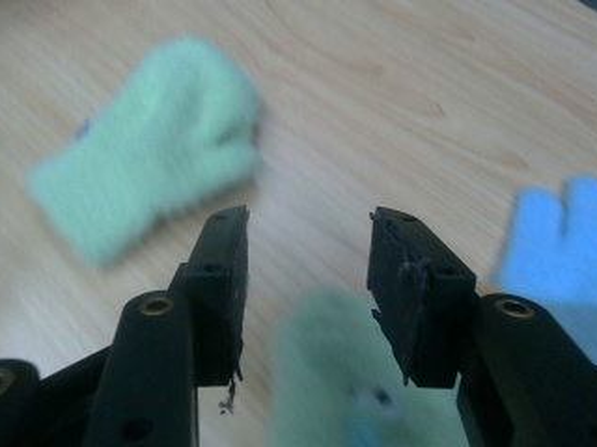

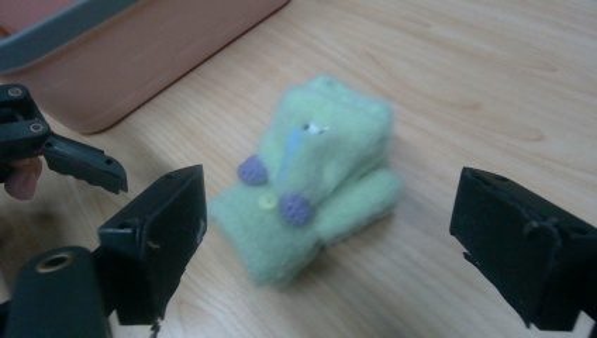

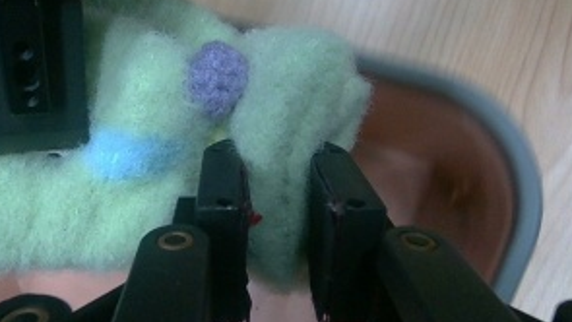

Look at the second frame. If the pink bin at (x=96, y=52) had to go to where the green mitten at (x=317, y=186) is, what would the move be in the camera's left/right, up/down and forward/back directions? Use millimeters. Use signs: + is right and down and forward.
[145, 87, -49]
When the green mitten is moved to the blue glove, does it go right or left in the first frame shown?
right
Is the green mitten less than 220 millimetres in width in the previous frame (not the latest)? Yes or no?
Yes
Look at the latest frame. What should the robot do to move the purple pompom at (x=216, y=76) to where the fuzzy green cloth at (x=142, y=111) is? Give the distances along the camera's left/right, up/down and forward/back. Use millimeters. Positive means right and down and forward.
[-17, 8, -2]
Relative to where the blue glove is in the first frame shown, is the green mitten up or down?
up
